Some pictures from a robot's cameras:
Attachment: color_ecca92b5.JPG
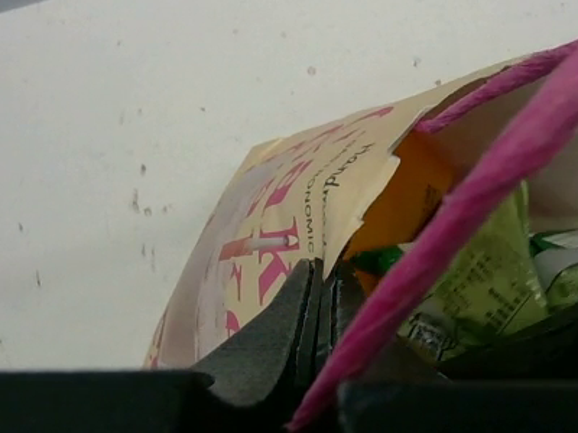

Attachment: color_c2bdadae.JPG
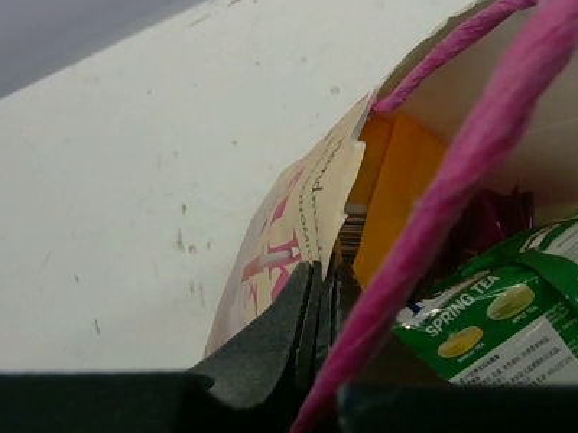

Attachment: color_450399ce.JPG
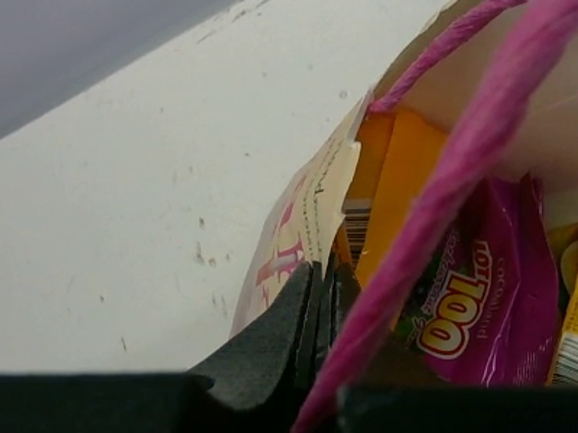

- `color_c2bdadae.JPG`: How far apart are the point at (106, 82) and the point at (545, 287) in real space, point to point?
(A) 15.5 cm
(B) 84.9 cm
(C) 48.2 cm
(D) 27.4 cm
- (C) 48.2 cm
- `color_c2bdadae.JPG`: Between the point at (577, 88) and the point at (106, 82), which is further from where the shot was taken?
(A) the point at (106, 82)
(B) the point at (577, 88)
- (A) the point at (106, 82)
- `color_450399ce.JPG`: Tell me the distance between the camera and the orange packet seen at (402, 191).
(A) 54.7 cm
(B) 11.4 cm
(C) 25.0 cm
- (C) 25.0 cm
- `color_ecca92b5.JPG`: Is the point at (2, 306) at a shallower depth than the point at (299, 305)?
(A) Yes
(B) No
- (B) No
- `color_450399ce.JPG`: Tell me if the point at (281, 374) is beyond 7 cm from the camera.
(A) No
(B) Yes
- (B) Yes
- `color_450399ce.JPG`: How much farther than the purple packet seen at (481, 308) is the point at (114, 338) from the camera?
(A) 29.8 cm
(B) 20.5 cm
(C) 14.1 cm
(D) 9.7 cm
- (B) 20.5 cm
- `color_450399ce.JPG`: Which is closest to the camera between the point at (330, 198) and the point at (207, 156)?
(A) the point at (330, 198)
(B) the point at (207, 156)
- (A) the point at (330, 198)
